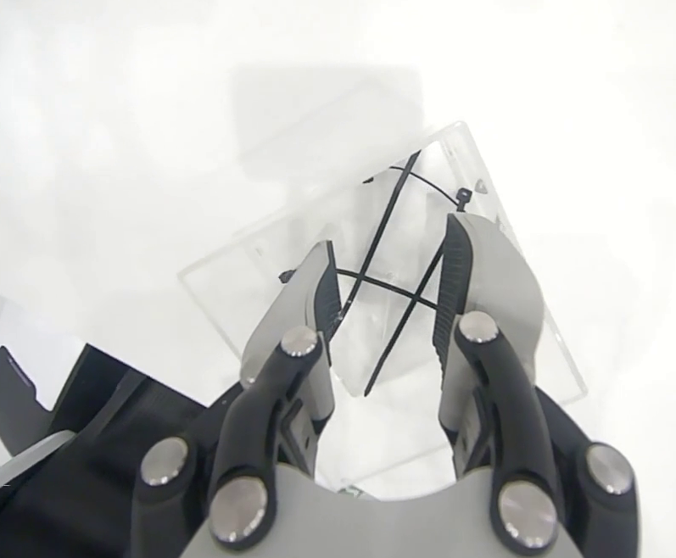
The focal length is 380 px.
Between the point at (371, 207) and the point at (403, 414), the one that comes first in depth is the point at (371, 207).
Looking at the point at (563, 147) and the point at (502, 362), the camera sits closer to the point at (502, 362).
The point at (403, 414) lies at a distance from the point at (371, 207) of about 10.0 cm.
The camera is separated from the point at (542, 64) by 11.4 cm.
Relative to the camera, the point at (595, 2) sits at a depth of 10.4 cm.
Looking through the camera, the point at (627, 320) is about 14.5 cm away.
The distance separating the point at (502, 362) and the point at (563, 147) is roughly 9.4 cm.
